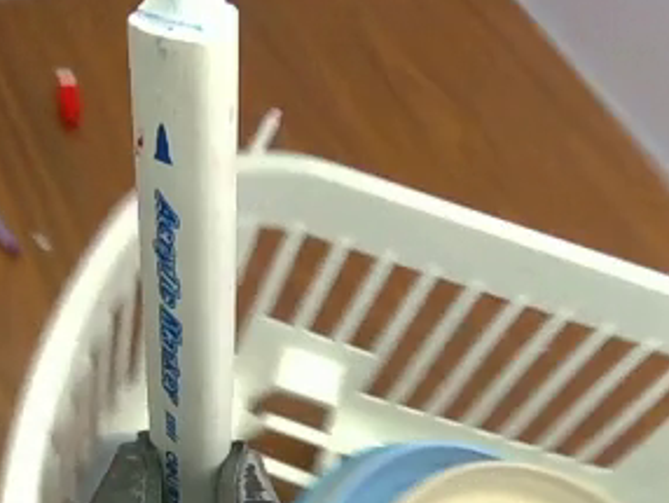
The camera's distance to pixel (546,319) comes out to 49.2 centimeters.
The z-distance from the camera to pixel (197,29) is 10.0 centimeters.
Of pixel (635,204) and pixel (513,438), the more remote from the camera is pixel (635,204).
Along the camera's viewing axis, pixel (157,333) is 12.0 centimeters out.
